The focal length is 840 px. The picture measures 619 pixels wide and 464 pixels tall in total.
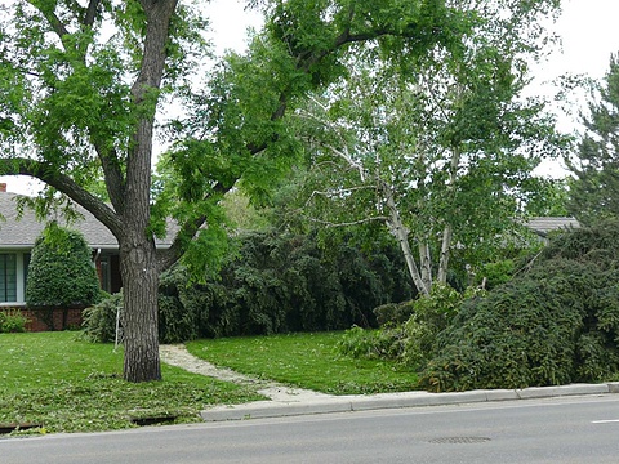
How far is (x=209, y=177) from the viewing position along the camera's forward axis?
15.0 metres

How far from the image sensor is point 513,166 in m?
19.3

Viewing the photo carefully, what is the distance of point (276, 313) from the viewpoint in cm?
2467

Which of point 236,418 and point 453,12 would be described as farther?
point 453,12

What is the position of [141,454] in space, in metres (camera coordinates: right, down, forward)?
(-1.82, 2.41, 9.01)

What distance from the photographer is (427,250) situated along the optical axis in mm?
22010

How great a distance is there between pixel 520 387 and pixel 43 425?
25.1 ft

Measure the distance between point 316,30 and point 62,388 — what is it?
26.5 feet

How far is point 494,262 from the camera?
91.3 ft

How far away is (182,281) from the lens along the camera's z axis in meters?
22.7

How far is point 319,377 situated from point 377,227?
8288mm

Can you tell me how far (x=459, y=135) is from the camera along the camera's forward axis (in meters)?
19.2

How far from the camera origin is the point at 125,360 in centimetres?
1470

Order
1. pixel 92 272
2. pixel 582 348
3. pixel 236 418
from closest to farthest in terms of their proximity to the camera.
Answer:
pixel 236 418 → pixel 582 348 → pixel 92 272

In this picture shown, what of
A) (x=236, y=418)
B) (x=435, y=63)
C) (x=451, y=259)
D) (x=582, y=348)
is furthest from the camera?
(x=451, y=259)

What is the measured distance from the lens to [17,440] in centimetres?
1059

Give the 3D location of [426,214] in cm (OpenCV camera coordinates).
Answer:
(275, -41, 1977)

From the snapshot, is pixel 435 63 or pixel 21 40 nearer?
pixel 21 40

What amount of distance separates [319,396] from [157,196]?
4992 mm

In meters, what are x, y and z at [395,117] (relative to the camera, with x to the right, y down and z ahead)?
(2.23, -2.97, 21.87)

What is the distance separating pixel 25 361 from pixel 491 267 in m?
17.9

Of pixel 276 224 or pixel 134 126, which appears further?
pixel 276 224

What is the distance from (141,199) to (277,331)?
11049 millimetres
